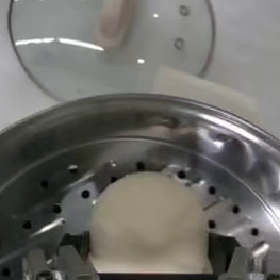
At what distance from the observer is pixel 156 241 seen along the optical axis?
217mm

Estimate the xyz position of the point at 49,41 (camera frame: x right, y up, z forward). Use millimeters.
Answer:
(-120, 129, 466)

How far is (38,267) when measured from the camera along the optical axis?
156mm

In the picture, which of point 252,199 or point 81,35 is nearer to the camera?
point 252,199

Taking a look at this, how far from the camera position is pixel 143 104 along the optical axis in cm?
22.5

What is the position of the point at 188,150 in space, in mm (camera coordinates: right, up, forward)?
(37, -9, 275)

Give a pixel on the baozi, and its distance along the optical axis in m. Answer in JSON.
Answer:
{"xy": [144, 219], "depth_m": 0.223}

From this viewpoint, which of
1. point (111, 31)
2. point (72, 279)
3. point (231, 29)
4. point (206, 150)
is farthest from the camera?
point (231, 29)

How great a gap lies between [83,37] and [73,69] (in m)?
0.05

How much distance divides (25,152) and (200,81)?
11.94 inches

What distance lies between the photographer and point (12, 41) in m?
0.46

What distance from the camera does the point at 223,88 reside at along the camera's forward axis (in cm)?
47.9

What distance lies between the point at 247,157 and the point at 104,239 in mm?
112

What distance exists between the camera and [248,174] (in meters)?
0.25

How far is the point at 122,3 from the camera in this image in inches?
16.65

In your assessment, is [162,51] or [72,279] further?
[162,51]

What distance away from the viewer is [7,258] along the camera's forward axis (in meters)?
0.25

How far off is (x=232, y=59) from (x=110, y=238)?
1.169 feet
